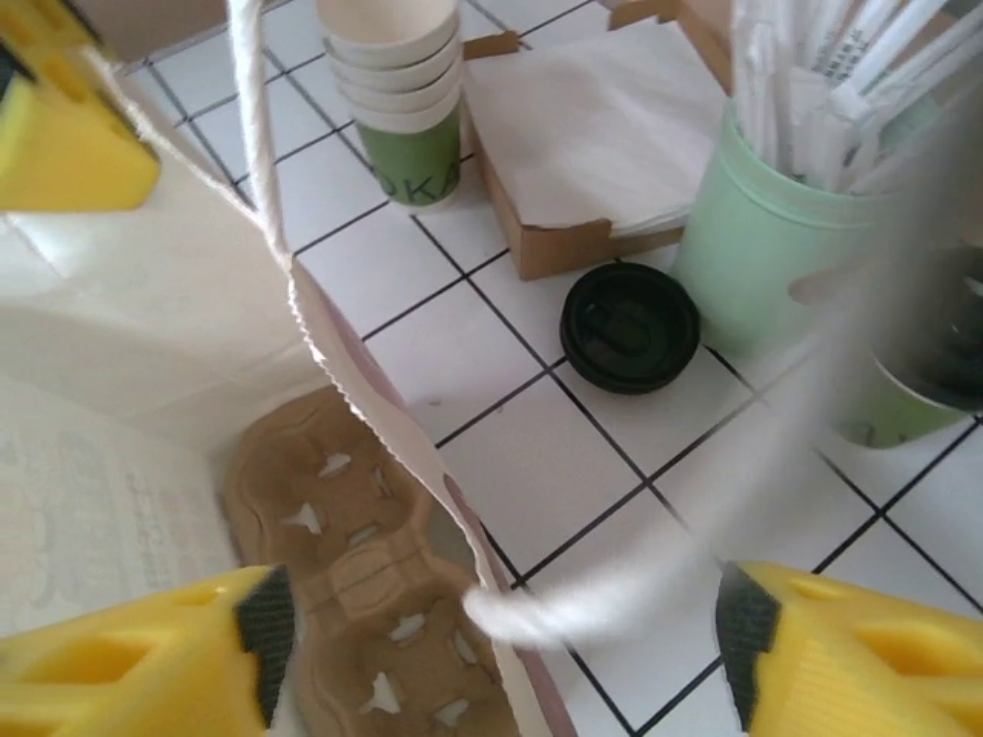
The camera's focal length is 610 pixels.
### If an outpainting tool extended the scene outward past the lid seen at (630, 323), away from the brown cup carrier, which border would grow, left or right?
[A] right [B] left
[A] right

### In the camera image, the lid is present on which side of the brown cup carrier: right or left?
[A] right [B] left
[A] right

